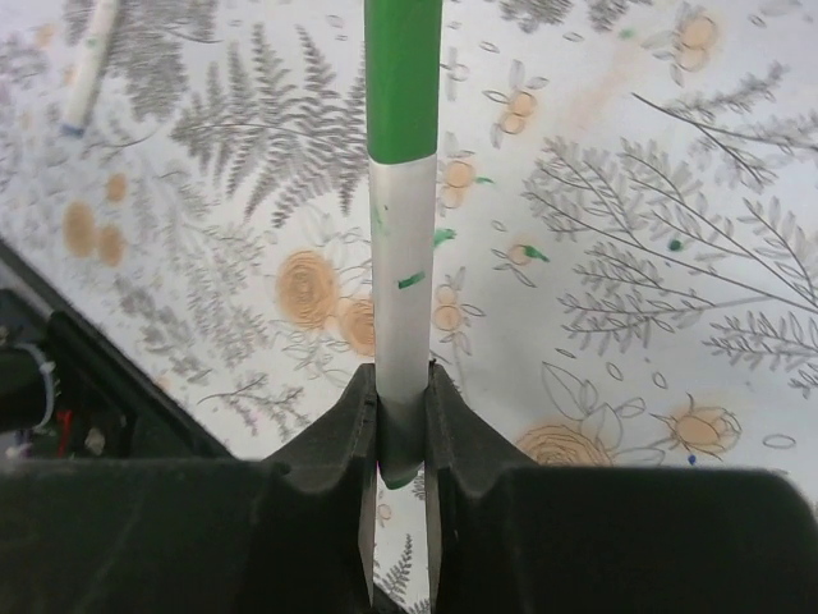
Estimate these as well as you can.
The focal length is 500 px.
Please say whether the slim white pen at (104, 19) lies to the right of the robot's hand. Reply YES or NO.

NO

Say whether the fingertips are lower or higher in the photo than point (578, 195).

In the photo, the fingertips appear lower than point (578, 195).

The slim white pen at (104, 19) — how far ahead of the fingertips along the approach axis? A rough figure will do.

That'd be 27 cm.

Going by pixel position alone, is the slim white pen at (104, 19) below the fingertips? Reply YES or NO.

NO.

